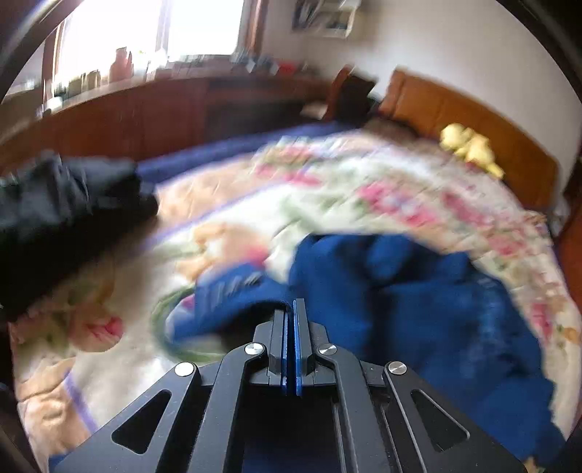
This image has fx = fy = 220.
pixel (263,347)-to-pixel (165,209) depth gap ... 23.6 cm.
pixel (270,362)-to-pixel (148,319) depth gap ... 10.9 cm.
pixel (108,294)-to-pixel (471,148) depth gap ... 66.1 cm.
